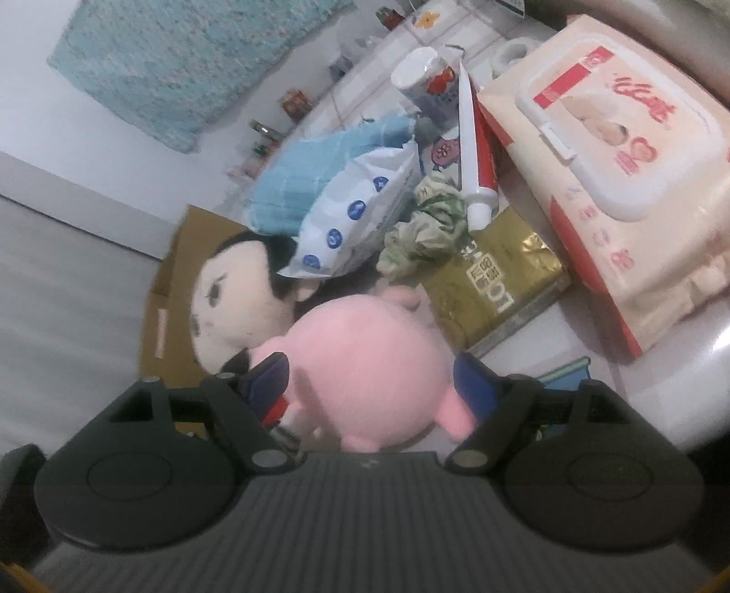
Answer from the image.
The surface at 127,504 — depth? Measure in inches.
1.5 in

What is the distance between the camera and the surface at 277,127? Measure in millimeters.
1681 mm

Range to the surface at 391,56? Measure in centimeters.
36.5 cm

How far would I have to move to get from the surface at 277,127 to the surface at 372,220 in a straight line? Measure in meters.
1.731 m

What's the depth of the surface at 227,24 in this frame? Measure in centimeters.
114.6 cm

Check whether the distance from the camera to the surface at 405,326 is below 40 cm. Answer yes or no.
Yes

